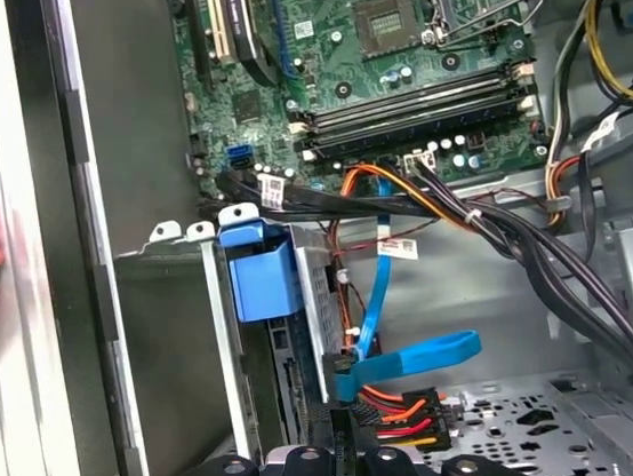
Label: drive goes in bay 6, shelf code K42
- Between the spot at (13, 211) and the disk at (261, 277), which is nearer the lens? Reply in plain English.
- Checking the disk at (261, 277) against the spot at (13, 211), the one with less depth is the disk at (261, 277).
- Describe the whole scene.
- The view looks down into an opened metal computer case with a green motherboard at the top. Bundles of black and coloured cables run across the middle, near a blue plastic bracket and a bright blue flat cable. Part of the dark gripper shows along the bottom edge.
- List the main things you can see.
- Computer case, green circuit board, memory slots, cables, blue plastic bracket
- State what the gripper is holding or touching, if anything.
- The gripper is at the bottom edge near some wiring, but it isn't clear that it is holding or touching anything.
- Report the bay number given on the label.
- Bay 6
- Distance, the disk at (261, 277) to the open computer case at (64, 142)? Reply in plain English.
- The direct distance between the disk at (261, 277) and the open computer case at (64, 142) works out to 0.099 m.
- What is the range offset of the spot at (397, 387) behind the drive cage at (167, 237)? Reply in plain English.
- The distance from the camera to the spot at (397, 387) exceeds that to the drive cage at (167, 237) by 0.134 m.
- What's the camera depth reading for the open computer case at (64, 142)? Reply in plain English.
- The camera is separated from the open computer case at (64, 142) by 0.187 m.
